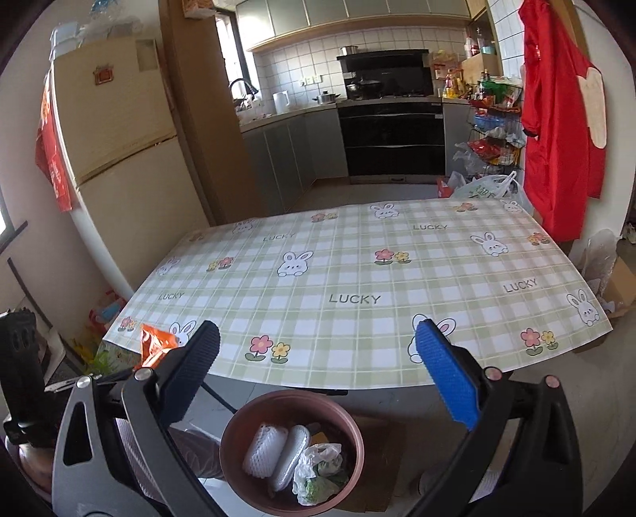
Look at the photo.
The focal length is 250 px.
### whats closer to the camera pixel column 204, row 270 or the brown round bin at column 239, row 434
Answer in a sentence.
Of pixel column 204, row 270 and the brown round bin at column 239, row 434, the camera is closer to the brown round bin at column 239, row 434.

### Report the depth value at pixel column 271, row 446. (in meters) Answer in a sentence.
From the lens, pixel column 271, row 446 is about 0.347 m away.

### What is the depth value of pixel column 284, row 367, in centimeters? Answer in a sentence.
Seen from the camera, pixel column 284, row 367 lies at a depth of 34.9 cm.

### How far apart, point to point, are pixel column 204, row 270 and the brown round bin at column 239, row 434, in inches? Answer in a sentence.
The straight-line distance between pixel column 204, row 270 and the brown round bin at column 239, row 434 is 16.9 in.

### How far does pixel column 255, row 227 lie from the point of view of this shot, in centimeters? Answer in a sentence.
In camera coordinates, pixel column 255, row 227 has a depth of 77.5 cm.

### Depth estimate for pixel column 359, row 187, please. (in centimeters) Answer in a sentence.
Relative to the camera, pixel column 359, row 187 sits at a depth of 215.8 cm.

